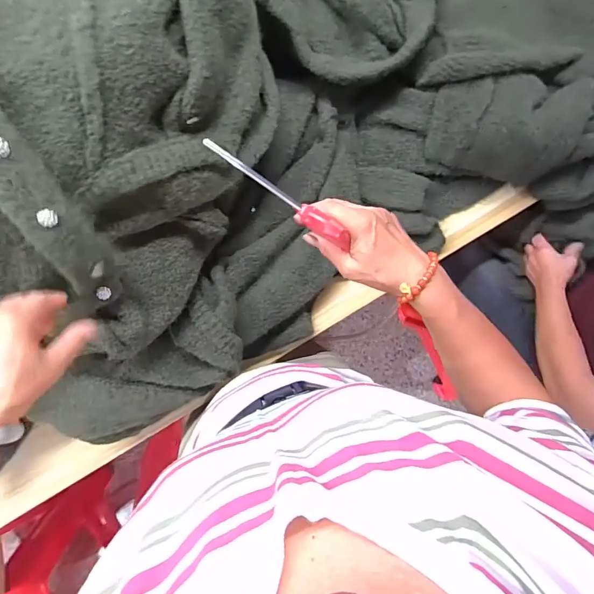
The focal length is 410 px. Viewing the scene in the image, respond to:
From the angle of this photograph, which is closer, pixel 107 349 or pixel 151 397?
pixel 107 349

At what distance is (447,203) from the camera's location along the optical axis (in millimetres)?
694

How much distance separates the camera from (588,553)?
21.0cm

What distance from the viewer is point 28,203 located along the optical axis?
0.347m

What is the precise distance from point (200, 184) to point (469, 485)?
0.393m

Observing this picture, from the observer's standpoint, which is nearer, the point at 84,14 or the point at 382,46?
the point at 84,14

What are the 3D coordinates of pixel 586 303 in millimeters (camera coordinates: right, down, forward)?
(519, 11, 735)

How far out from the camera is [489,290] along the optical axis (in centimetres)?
78.9

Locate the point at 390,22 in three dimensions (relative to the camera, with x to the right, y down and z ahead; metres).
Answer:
(0.128, -0.377, 0.562)

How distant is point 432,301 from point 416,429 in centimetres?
14.6

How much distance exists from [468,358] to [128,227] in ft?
1.243

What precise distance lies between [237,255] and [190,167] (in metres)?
0.164

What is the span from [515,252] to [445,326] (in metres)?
0.489

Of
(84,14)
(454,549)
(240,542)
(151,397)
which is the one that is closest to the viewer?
(454,549)

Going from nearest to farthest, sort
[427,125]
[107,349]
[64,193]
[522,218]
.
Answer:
[64,193] → [107,349] → [427,125] → [522,218]

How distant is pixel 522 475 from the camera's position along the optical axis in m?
0.254

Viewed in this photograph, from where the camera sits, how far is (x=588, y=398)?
1.973 ft

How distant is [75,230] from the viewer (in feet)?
1.234

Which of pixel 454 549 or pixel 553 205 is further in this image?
pixel 553 205

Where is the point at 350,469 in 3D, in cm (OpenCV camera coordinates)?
(3.5, 11.4, 27.1)

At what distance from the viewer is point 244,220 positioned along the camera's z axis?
0.629 m

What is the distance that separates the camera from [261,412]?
16.05 inches

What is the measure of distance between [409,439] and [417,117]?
500 millimetres
